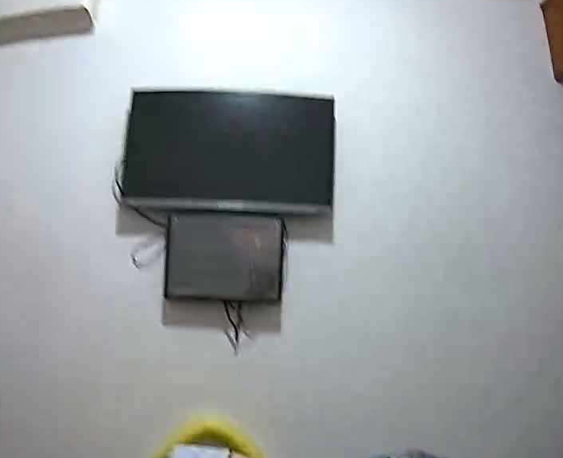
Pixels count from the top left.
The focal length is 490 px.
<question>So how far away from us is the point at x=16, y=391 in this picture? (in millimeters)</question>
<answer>1548 mm</answer>
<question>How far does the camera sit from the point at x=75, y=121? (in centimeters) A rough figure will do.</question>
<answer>173 cm</answer>
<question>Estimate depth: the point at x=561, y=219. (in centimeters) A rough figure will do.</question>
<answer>187 cm</answer>
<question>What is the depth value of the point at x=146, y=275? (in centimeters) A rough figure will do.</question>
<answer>167 cm</answer>
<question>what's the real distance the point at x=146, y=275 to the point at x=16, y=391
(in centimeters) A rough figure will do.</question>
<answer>67 cm</answer>
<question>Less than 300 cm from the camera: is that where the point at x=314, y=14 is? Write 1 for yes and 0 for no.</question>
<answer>1</answer>
